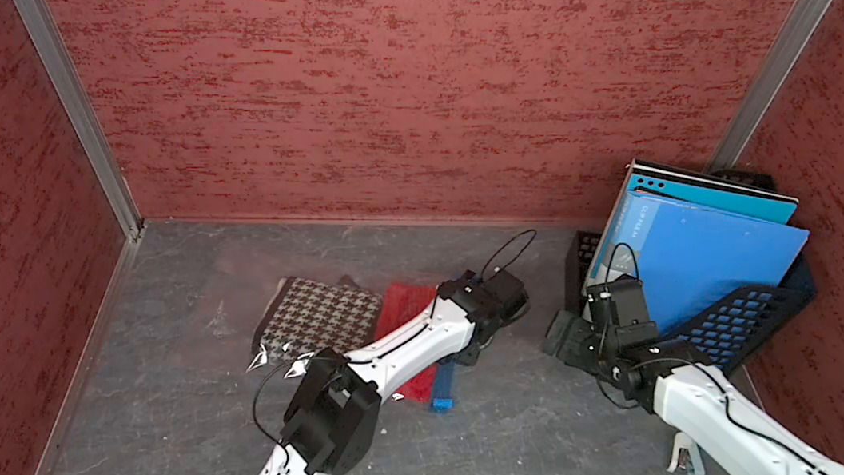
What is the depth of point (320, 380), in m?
0.65
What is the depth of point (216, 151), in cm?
111.9
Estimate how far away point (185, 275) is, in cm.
114.2
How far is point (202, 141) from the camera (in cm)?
110.8
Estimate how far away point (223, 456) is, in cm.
91.3
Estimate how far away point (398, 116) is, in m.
1.04
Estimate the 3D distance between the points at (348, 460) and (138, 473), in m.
0.42
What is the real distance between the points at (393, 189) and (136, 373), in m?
0.60
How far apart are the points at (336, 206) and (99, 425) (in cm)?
61.0
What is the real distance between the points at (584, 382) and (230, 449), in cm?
60.2
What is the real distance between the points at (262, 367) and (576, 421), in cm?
53.1
